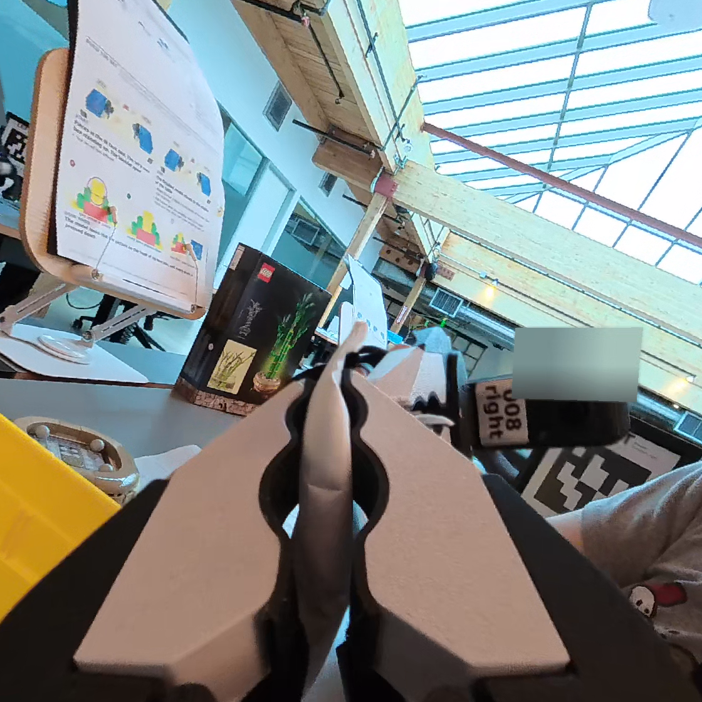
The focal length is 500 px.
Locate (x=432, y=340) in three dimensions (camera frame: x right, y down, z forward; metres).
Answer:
(0.038, -0.002, 0.244)

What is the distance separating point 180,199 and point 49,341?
26.9 centimetres

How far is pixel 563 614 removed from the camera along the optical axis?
2.60 inches

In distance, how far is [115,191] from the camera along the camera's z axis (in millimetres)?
628

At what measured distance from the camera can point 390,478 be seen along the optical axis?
0.093 m

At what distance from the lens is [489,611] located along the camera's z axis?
0.218 ft

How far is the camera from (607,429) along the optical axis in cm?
26.4

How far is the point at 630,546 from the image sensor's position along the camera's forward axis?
42.8 centimetres

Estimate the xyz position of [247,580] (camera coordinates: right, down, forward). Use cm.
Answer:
(-1.5, 3.4, 7.0)

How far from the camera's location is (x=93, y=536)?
0.077 meters

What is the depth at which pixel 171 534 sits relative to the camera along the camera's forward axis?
0.078m

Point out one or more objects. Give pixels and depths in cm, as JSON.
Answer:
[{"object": "worktop", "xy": [121, 409], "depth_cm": 62.2}, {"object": "wooden stand", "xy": [43, 162], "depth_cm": 54.0}, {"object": "white bag", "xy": [324, 468], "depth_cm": 10.0}, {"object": "lego box", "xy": [251, 331], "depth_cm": 83.5}]
